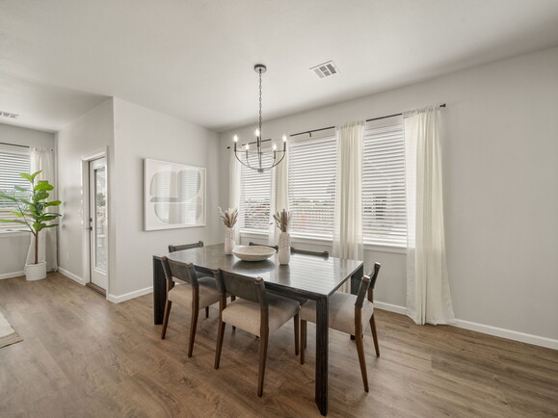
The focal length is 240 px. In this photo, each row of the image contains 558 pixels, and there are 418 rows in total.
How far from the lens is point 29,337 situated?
2.53 metres

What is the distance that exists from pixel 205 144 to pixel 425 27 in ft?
12.4

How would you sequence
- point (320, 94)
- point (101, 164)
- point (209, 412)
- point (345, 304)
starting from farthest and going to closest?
1. point (101, 164)
2. point (320, 94)
3. point (345, 304)
4. point (209, 412)

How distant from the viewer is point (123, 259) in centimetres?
344

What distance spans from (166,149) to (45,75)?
1549 millimetres

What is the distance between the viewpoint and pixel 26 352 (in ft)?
7.47

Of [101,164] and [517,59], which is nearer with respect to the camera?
[517,59]

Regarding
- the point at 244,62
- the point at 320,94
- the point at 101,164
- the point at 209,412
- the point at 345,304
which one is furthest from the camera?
the point at 101,164

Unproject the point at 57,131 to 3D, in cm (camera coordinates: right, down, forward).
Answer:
(-451, -158, 491)

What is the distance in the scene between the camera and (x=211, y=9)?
1.83m

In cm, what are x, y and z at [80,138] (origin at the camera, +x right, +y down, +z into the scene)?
(-342, -122, 415)

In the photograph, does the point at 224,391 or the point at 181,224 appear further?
the point at 181,224

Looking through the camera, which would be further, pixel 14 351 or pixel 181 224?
pixel 181 224

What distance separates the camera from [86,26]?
202 centimetres

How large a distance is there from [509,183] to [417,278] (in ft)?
4.44

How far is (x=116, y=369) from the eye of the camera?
2.02m

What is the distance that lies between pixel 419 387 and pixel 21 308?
4673 millimetres

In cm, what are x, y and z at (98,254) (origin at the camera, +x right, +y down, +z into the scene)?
(-301, 77, 402)

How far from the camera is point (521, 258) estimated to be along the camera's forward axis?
235 centimetres

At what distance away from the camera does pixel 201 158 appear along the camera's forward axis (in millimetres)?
4582

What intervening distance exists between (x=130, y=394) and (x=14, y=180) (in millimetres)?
5192

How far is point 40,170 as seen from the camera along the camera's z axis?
4458mm

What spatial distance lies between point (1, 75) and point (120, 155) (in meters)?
1.37
